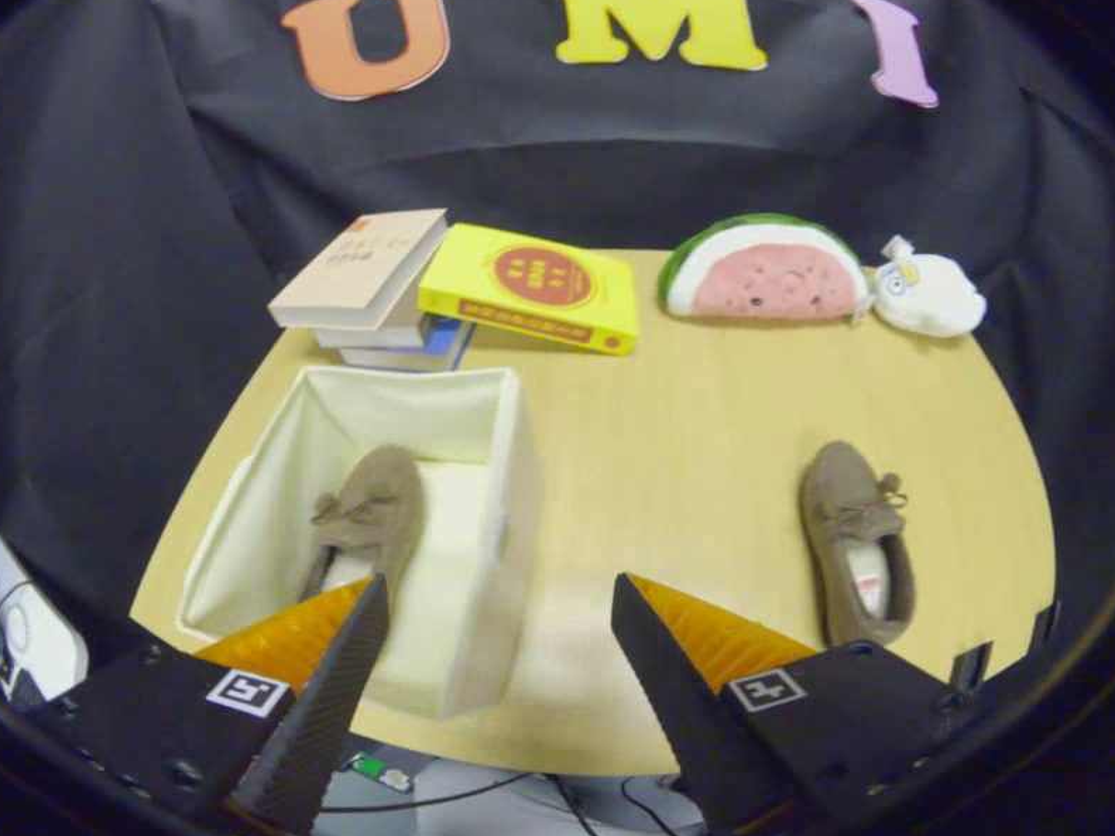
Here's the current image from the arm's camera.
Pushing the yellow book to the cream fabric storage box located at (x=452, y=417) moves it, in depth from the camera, closer
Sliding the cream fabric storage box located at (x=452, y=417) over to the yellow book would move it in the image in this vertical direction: up.
